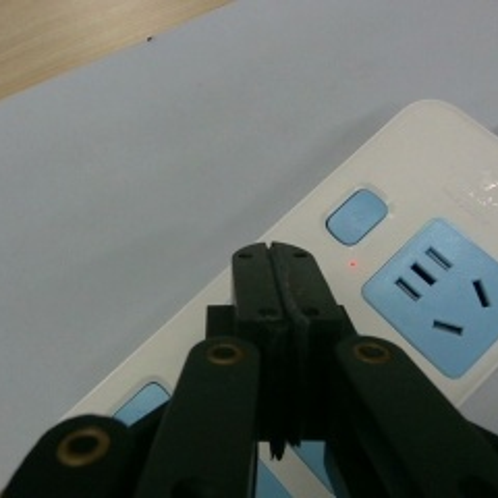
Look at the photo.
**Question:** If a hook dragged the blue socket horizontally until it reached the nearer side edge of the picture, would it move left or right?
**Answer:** right

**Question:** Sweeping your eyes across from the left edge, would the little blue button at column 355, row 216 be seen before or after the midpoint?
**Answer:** after

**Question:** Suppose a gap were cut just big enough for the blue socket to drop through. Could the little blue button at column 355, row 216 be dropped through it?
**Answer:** yes

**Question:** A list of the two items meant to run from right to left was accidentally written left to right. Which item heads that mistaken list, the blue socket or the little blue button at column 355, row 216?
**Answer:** the little blue button

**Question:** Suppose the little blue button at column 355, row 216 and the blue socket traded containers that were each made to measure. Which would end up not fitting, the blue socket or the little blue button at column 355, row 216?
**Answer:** the blue socket

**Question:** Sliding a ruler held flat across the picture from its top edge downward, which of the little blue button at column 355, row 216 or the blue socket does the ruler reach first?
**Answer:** the little blue button

